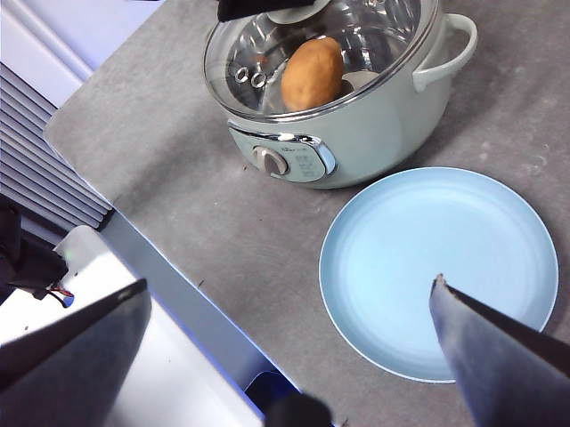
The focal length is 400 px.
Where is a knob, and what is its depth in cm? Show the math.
Location: (270, 162)
Edge pixels: (253, 154), (287, 169)
Apparent size = √((287 - 253)² + (169 - 154)²) = 37 px
Real size ≈ 3.9 cm
Distance from the camera = focal length × real size / apparent size = 400 × 3.9 / 37 = 42.2 cm
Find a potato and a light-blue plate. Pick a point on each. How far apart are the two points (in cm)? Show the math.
Potato: at (312, 80), depth ≈ 41.5 cm
Light-blue plate: at (422, 222), depth ≈ 39.9 cm
Offset in the image plane ≈ 18.3 cm
Depth offset = 41.5 - 39.9 = 1.6 cm
Distance = √(offset in the image plane² + depth offset²) = √(18.3² + 1.6²) = 18.4 cm
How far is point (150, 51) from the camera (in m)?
0.758
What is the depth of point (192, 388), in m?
0.411
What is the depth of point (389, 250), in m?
0.399
